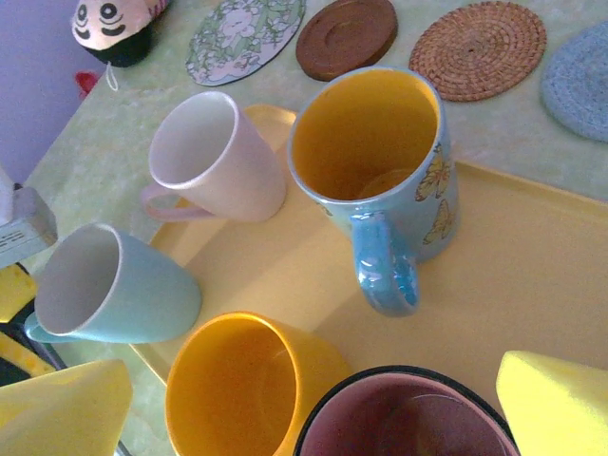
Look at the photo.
Looking at the spot at (329, 312) and the spot at (45, 92), the one further back is the spot at (45, 92).
The real-world distance between the spot at (45, 92) and the spot at (327, 186) is approximately 60.9 centimetres.
Given the spot at (327, 186) and the spot at (508, 404), the farther one from the lens is the spot at (327, 186).
The distance between the lens and the spot at (465, 156) is 28.9 centimetres.
The spot at (83, 299) appears at a camera distance of 28.9 centimetres.
The spot at (48, 93) lies at roughly 61.4 centimetres from the camera.
The distance of the spot at (508, 404) from the spot at (83, 299) is about 30.2 centimetres.
